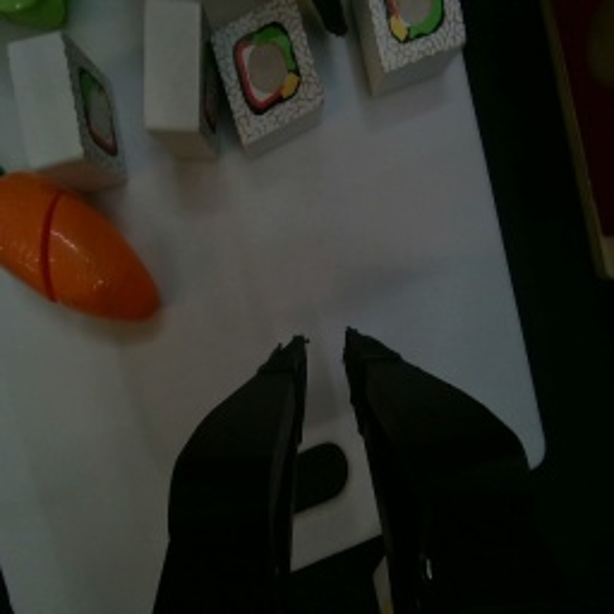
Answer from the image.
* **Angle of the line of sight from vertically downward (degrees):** 3
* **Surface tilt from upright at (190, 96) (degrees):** 89
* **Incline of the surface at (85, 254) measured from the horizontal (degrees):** 20
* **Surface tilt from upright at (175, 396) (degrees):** 89
